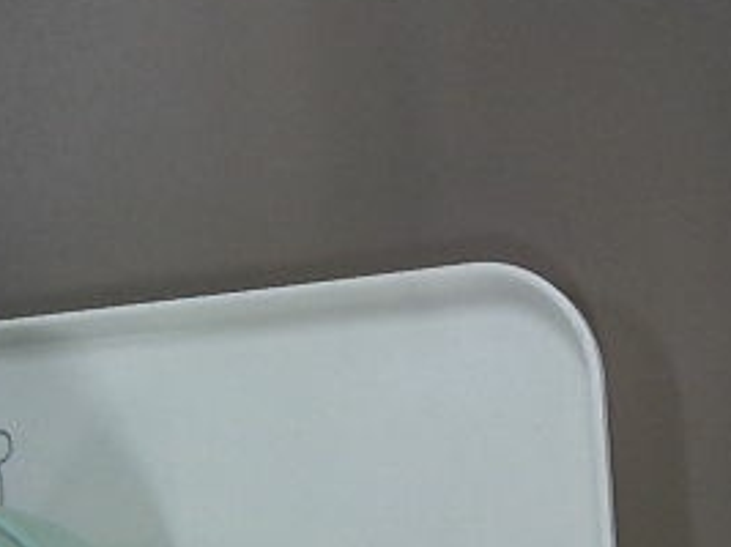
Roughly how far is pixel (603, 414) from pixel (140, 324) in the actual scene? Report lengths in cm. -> 16.2
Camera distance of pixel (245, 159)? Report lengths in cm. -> 40.3
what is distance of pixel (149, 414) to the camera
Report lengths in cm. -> 41.2
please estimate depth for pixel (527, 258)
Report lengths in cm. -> 35.0
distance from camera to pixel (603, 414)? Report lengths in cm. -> 32.6
